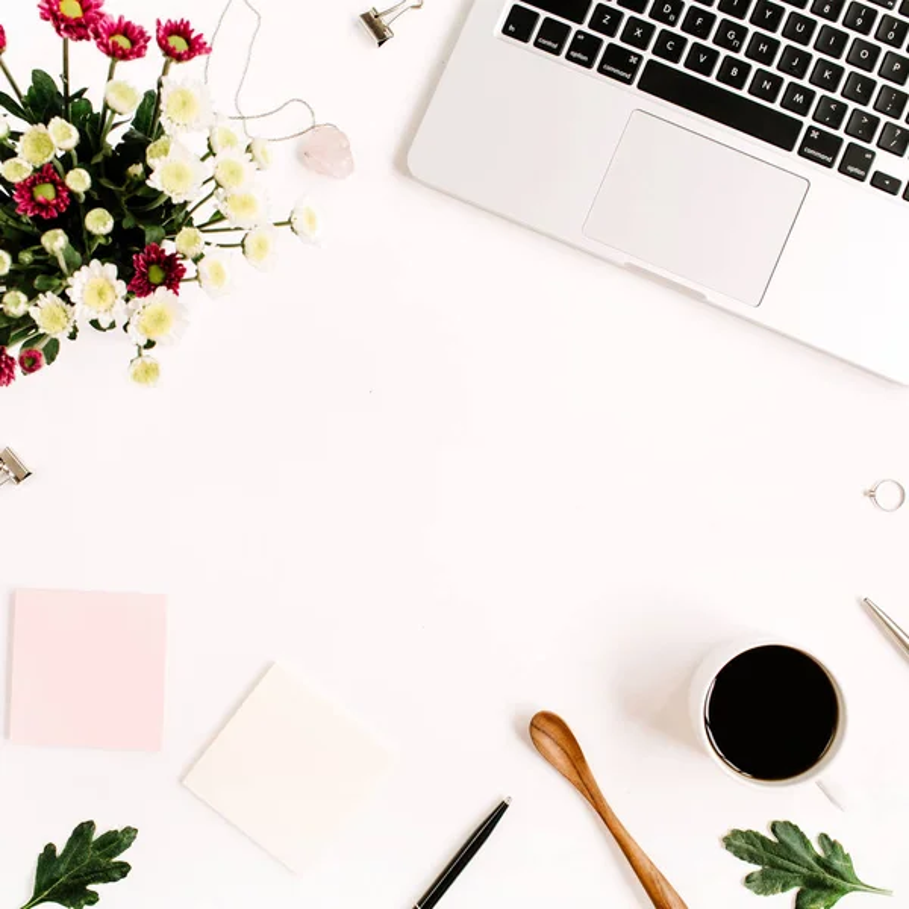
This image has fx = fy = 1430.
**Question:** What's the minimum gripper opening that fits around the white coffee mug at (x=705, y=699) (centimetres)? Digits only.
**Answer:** 8.8

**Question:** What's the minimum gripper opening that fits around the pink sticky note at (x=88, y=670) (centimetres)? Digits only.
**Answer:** 8.7

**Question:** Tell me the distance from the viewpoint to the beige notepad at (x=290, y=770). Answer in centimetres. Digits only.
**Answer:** 79.2

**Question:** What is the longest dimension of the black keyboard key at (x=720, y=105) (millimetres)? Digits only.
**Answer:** 89

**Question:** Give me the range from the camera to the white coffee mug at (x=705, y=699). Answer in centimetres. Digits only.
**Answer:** 75.5

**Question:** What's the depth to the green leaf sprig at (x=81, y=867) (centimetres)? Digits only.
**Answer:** 78.6

